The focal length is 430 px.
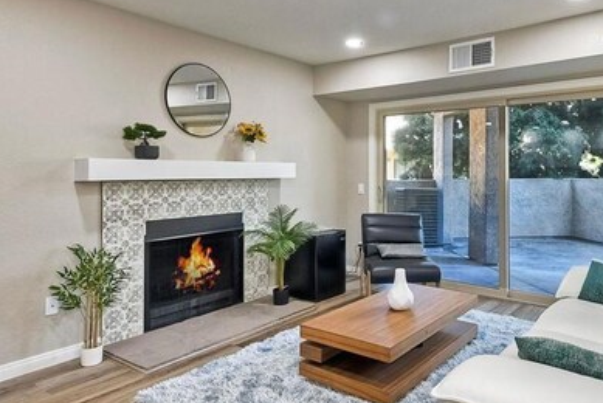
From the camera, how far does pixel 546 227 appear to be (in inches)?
159

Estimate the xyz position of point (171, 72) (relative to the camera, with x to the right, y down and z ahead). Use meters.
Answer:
(-1.08, -1.12, 3.88)

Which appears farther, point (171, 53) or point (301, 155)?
point (301, 155)

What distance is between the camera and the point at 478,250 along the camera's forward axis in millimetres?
4535

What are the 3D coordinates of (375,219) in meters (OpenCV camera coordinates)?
(0.82, 0.19, 4.61)

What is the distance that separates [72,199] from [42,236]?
301 millimetres

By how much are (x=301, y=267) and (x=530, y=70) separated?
2.89m

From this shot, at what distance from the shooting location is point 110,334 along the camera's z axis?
3.61 meters

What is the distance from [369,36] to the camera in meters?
3.86

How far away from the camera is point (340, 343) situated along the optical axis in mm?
2514

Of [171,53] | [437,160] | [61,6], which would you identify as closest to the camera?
[61,6]

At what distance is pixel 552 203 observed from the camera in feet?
13.0

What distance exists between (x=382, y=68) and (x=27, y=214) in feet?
10.6

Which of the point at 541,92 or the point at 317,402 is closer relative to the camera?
the point at 317,402

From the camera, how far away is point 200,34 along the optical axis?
4.05 metres

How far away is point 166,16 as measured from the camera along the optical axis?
363 cm

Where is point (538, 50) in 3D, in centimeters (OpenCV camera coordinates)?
(196, -125, 326)

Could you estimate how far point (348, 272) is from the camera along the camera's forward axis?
558 centimetres

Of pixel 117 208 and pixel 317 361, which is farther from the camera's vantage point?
pixel 117 208

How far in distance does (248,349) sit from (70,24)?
2631 millimetres

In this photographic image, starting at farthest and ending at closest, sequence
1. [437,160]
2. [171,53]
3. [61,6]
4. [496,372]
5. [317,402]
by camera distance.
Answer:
[437,160] → [171,53] → [61,6] → [317,402] → [496,372]

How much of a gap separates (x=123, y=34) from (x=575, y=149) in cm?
405

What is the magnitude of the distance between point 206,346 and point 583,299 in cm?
267
